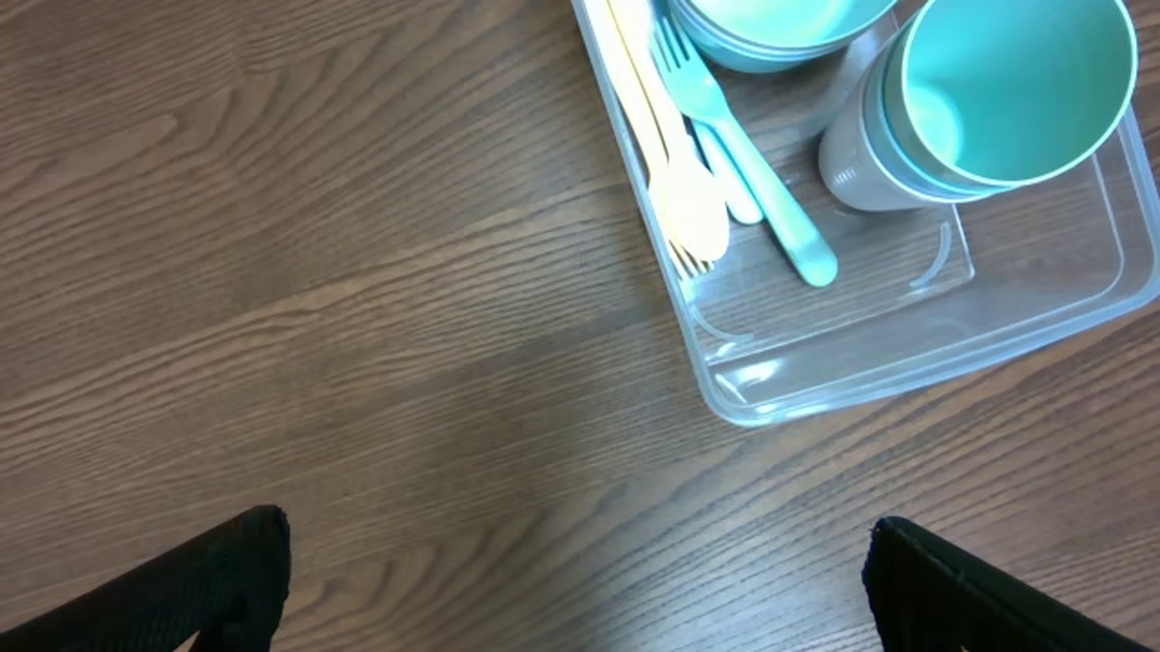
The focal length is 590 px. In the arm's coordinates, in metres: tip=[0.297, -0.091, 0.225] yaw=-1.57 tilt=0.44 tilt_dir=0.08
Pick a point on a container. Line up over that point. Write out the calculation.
Container: pixel (981, 279)
Spot straight below the gripper: (594, 380)
Gap right in the image ≈ 0.207 m
Gap up in the image ≈ 0.059 m
Image right, in the arm's axes = (cos(yaw), sin(yaw)) = (cos(-1.57), sin(-1.57)) = (0.001, -1.000)
Image up, in the arm's axes = (-sin(yaw), cos(yaw)) = (1.000, 0.001)
Move = gap right × image right + gap up × image up = 0.207 × (0.001, -1.000) + 0.059 × (1.000, 0.001) = (0.059, -0.207) m
Target = tip + move = (0.297, -0.091) + (0.059, -0.207) = (0.356, -0.298) m
Distance to move = √(0.059² + (-0.207)²) = 0.215 m
Lined up before moving (within 0.02 m)? 0.215 ≥ 0.02, so no
